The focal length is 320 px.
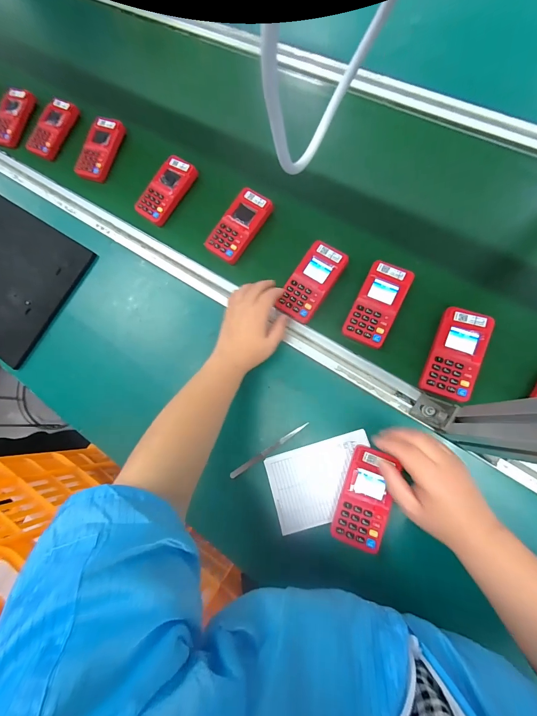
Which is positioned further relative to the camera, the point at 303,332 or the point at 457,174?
the point at 457,174

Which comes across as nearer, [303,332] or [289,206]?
[303,332]

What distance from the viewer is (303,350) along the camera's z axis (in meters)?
0.489

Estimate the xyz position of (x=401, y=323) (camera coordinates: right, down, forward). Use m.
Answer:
(0.220, -0.057, 0.530)

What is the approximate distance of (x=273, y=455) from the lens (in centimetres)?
45.7

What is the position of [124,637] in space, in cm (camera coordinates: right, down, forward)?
(-8.1, 15.7, 18.0)

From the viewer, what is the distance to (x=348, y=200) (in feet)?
1.735

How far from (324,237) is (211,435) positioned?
37.4 cm

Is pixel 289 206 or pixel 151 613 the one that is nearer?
pixel 151 613

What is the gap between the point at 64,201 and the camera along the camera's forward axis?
0.598 m

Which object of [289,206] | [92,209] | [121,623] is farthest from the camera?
[92,209]

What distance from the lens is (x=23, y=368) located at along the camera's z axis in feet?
1.846

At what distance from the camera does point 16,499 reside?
42.1cm

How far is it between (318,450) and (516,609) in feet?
0.798

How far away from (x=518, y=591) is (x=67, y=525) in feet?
1.243

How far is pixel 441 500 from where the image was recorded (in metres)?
0.301

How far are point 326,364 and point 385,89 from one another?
0.475 m

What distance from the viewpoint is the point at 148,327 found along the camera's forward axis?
54.1cm

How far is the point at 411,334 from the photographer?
524 millimetres

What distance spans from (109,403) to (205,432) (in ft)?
0.810

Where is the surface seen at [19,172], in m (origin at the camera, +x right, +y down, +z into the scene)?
(-0.480, -0.358, 0.618)

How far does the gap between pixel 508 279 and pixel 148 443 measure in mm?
524

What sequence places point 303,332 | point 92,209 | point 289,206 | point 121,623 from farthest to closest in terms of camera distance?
point 92,209 → point 289,206 → point 303,332 → point 121,623
